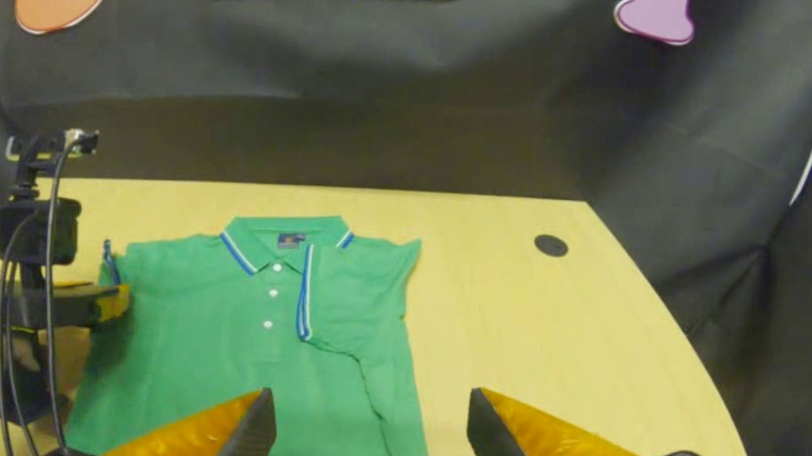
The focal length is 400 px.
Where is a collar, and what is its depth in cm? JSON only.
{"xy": [321, 230], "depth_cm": 54.2}
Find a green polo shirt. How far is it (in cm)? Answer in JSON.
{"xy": [272, 298], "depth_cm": 42.6}
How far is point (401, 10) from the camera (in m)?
0.44
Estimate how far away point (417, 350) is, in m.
0.39
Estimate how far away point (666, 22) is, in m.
0.38
